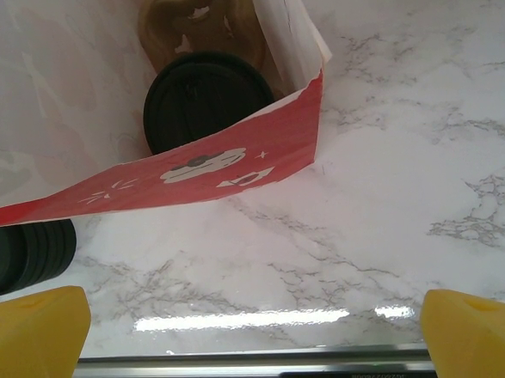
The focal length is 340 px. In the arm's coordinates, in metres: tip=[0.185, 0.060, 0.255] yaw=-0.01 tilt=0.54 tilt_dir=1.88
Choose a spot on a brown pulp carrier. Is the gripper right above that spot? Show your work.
Brown pulp carrier: pixel (203, 16)
Going straight down, the gripper lands at: (303, 231)
Gap right in the image ~ -0.093 m
Gap up in the image ~ 0.212 m
Image right, in the arm's axes = (cos(yaw), sin(yaw)) = (cos(-0.01), sin(-0.01)) = (1.000, -0.010)
Image up, in the arm's axes = (-sin(yaw), cos(yaw)) = (0.010, 1.000)
Move = gap right * image right + gap up * image up = -0.093 * (1.000, -0.010) + 0.212 * (0.010, 1.000) = (-0.091, 0.213) m
Goal = tip + move = (0.185, 0.060) + (-0.091, 0.213) = (0.094, 0.273) m
Length of the move = sqrt((-0.091)**2 + 0.213**2) = 0.232 m
Lined up (within 0.02 m)? 0.232 >= 0.02, so no
